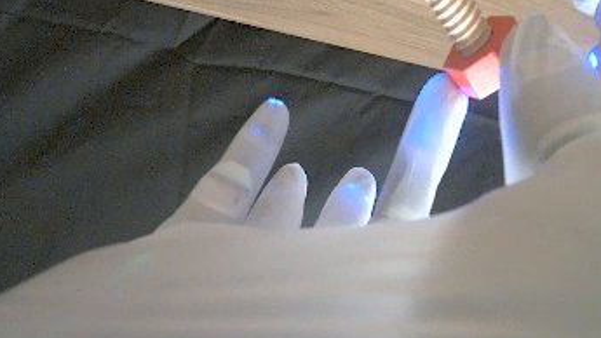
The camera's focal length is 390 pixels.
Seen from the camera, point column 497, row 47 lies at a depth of 4.5 in.
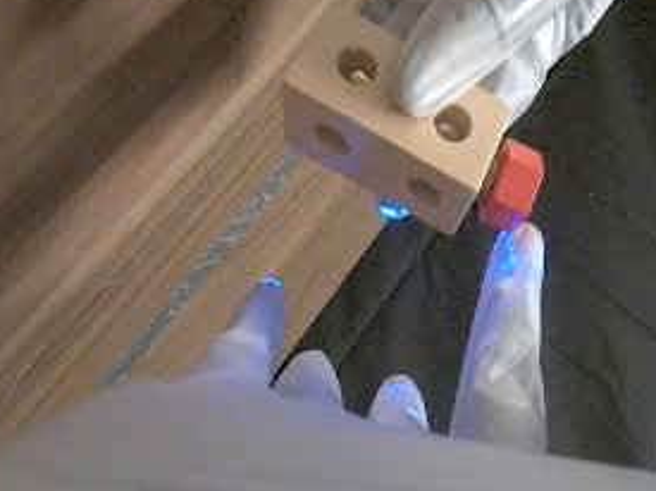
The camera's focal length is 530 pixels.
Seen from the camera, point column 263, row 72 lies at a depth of 12.4 in.
